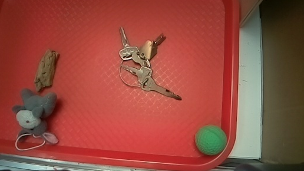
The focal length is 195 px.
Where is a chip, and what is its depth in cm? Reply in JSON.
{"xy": [46, 70], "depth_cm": 29.3}
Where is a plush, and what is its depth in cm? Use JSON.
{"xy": [34, 117], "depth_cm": 26.3}
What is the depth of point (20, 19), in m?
0.309
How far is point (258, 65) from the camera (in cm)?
29.9
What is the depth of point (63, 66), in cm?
30.0
